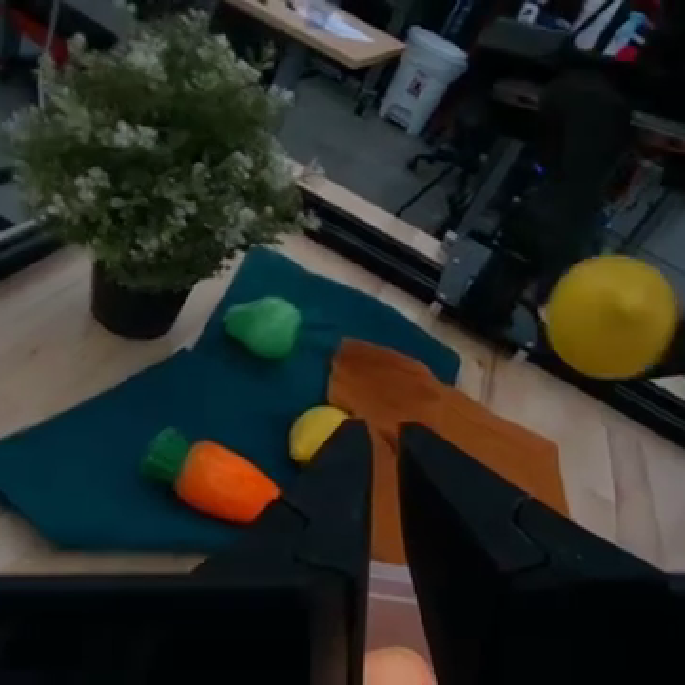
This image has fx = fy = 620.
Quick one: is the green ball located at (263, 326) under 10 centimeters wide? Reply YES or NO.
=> YES
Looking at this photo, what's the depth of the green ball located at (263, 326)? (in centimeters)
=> The green ball located at (263, 326) sits about 48.1 centimeters away.
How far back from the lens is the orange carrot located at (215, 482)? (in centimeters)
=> It's 35.2 centimeters away.
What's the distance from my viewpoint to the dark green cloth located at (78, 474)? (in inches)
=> About 13.6 inches from the camera.
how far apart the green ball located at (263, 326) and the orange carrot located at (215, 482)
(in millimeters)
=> approx 160 millimeters
